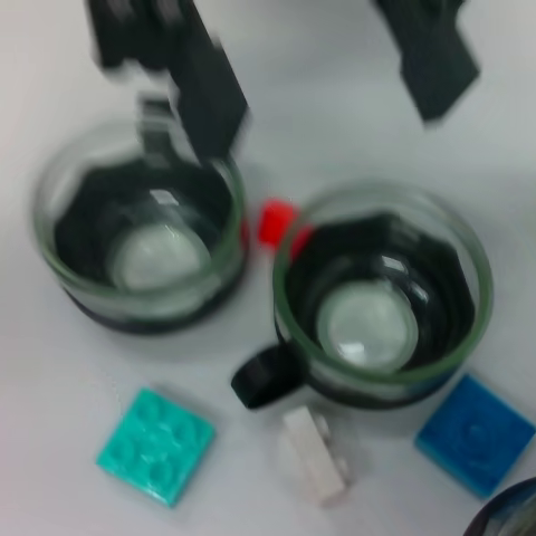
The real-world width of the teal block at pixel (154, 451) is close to 3.1 cm.
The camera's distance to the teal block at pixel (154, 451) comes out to 24.1 cm.
